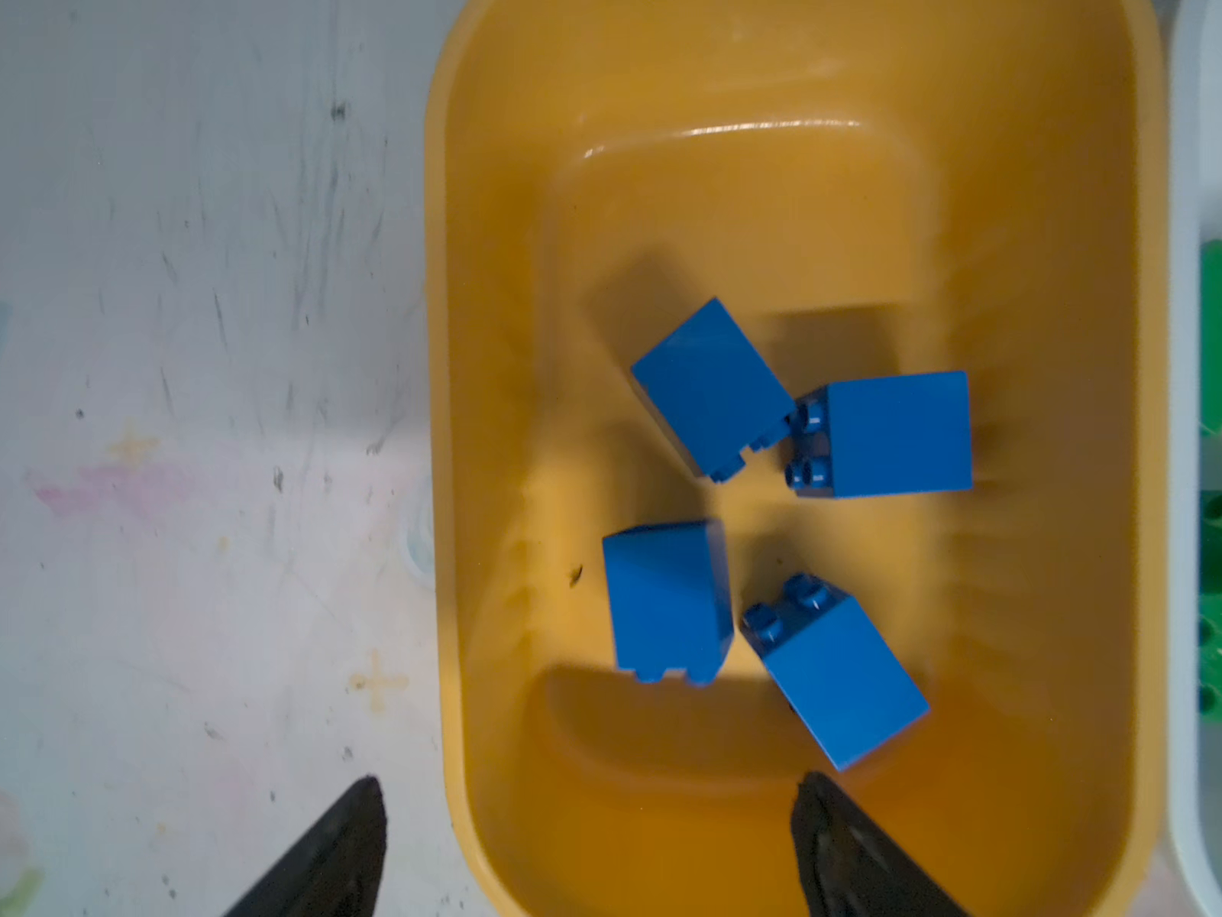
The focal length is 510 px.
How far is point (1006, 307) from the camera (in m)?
0.145
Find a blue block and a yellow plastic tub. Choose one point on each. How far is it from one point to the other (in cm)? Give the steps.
Blue block: at (847, 685), depth ≈ 14.9 cm
Yellow plastic tub: at (888, 170), depth ≈ 17.1 cm
Gap in the image plane ≈ 15.5 cm
Depth gap = 17.1 - 14.9 = 2.2 cm
Distance = √(gap in the image plane² + depth gap²) = √(15.5² + 2.2²) = 15.7 cm
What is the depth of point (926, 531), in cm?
17.4
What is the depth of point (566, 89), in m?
0.155
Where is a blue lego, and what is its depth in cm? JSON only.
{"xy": [664, 562], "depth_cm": 15.3}
